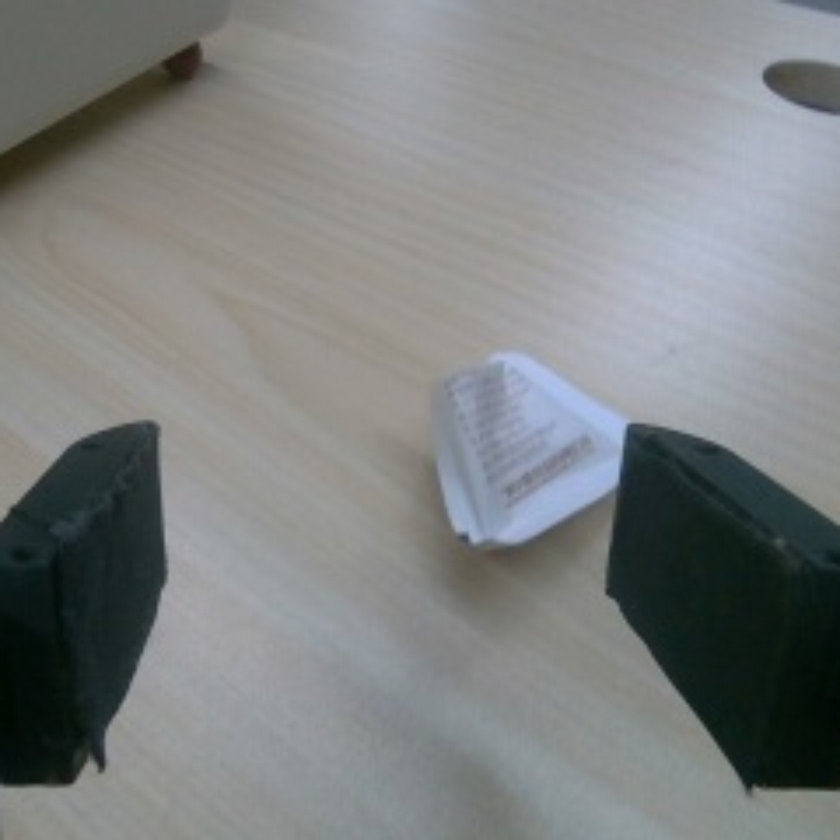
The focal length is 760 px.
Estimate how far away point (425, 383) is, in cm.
20.0
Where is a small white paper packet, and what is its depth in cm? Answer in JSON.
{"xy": [526, 439], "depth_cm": 17.3}
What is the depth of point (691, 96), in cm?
30.6
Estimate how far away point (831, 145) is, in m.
0.283
